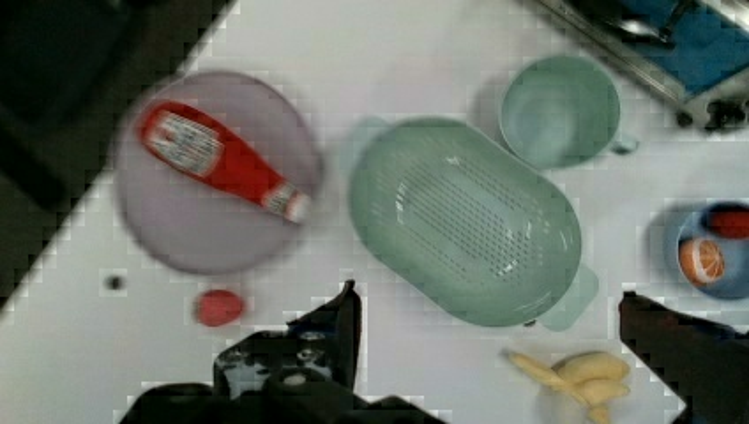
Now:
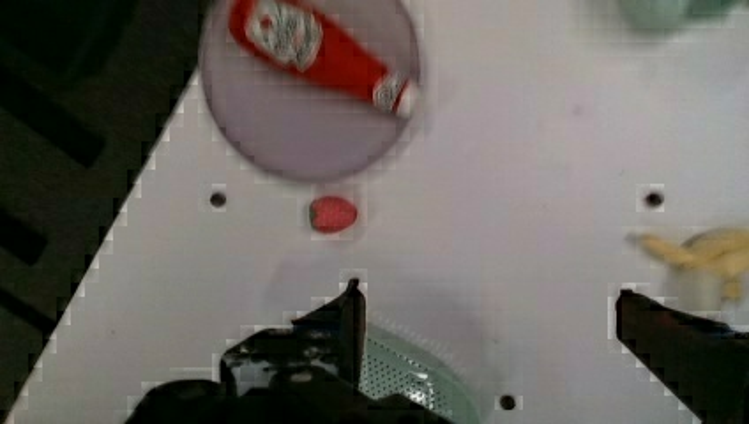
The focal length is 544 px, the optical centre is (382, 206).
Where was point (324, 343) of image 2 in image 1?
on the gripper
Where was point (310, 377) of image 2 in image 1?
on the gripper
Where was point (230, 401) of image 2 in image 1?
on the gripper
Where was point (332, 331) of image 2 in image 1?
on the gripper
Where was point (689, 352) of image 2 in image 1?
on the gripper
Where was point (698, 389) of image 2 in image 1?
on the gripper
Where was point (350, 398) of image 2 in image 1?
on the gripper
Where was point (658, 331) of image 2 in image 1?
on the gripper
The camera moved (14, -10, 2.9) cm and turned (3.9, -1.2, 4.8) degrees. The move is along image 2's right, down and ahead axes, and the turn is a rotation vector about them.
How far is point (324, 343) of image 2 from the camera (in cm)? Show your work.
Match in image 1: it moves with the camera, so can't triangulate
Depth by eye ~ 11.8 cm
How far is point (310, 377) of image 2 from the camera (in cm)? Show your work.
Match in image 1: it moves with the camera, so can't triangulate
Depth by eye ~ 10.0 cm
